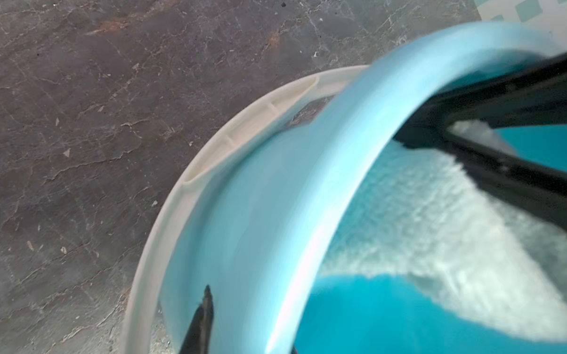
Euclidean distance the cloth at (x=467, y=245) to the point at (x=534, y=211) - 18 mm
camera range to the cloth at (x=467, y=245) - 74 mm
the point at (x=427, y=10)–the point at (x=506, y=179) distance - 513 mm
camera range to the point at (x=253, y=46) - 325 mm
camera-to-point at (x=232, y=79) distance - 306 mm
